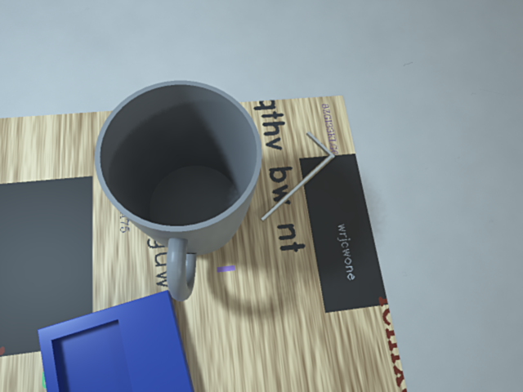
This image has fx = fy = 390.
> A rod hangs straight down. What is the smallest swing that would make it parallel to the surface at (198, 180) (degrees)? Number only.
90
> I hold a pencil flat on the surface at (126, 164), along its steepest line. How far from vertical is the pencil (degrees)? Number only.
3
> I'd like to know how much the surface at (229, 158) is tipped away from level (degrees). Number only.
86
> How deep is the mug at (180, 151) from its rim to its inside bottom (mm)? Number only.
101
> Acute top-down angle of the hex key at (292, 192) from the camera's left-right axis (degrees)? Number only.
44
